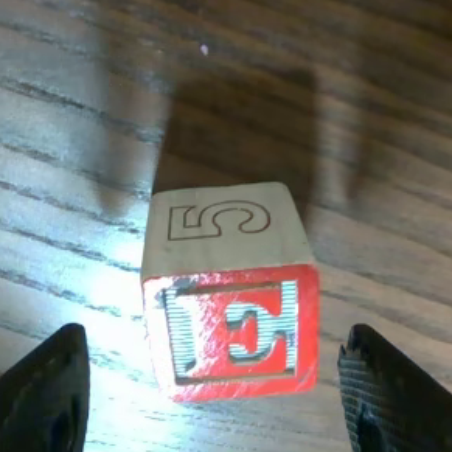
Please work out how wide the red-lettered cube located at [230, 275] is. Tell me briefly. The red-lettered cube located at [230, 275]: about 2.9cm.
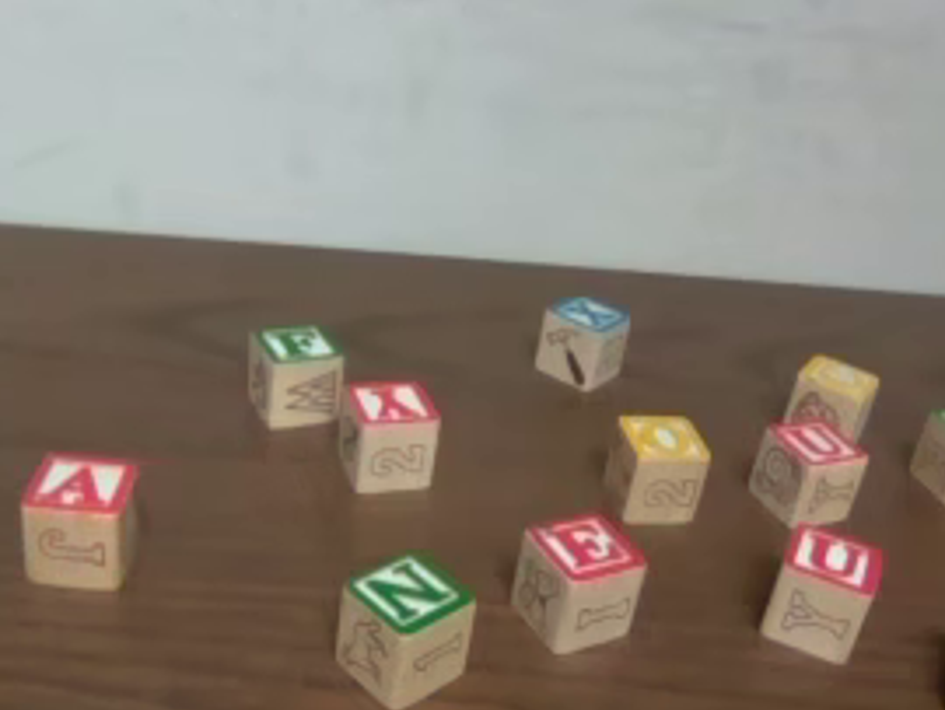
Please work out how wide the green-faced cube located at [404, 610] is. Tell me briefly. The green-faced cube located at [404, 610]: about 4.3cm.
